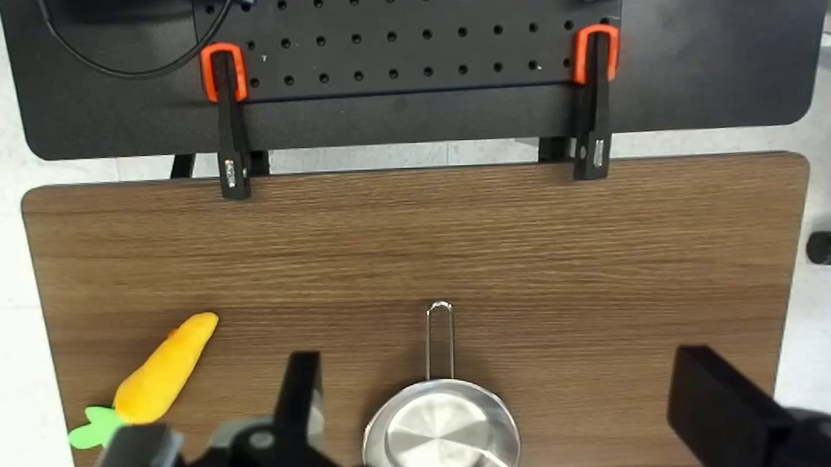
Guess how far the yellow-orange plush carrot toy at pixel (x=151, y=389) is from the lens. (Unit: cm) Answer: 50.2 cm
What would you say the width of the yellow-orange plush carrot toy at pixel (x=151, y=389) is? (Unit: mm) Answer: 34 mm
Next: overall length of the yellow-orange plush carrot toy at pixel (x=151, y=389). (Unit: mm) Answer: 105 mm
